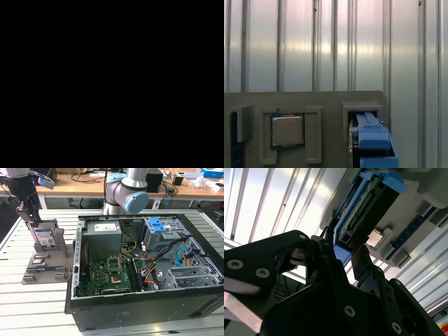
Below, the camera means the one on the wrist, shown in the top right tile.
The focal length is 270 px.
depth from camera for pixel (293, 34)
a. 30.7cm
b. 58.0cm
a.
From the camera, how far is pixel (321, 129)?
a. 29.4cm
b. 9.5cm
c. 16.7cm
a.
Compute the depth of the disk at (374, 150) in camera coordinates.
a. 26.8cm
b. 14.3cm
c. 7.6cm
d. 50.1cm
b.
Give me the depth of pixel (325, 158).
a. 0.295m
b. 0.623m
a.
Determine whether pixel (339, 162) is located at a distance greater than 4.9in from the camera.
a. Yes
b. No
a.
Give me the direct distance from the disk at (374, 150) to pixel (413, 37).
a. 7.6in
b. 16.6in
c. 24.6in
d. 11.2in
a.
